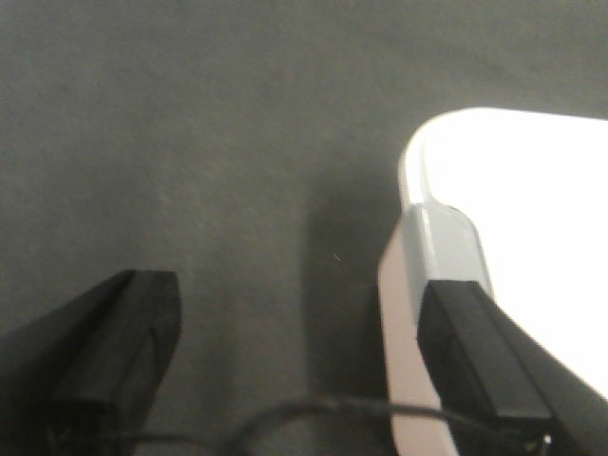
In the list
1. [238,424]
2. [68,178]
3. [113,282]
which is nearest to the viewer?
[113,282]

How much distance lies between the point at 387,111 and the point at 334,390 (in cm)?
30.4

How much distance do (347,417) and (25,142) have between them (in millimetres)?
356

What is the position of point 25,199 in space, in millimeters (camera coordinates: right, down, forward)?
(-219, -7, 387)

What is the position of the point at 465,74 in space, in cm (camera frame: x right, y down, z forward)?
(20.7, -15.9, 56.5)

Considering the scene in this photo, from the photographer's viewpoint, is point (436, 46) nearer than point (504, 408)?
No

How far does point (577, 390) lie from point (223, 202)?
0.355 m

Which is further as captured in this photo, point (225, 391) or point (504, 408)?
point (225, 391)

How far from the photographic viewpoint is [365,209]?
0.434 meters

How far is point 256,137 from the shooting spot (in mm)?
468

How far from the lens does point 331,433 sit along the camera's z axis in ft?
1.060

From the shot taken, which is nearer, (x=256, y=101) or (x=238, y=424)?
(x=238, y=424)

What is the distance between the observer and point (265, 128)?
0.477 m

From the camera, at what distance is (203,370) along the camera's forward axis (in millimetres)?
331

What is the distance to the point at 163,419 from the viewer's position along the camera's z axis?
31.1 cm

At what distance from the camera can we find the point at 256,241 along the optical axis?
397mm

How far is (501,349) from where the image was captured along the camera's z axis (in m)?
0.090

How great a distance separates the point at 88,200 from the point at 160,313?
325 mm

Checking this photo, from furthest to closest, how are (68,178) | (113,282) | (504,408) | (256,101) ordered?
(256,101)
(68,178)
(113,282)
(504,408)

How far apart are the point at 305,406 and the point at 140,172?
24.1 cm

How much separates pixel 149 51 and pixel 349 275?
32.9cm

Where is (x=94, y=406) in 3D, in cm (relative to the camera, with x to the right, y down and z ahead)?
(-3.2, 3.2, 7.6)

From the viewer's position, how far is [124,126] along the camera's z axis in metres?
0.449
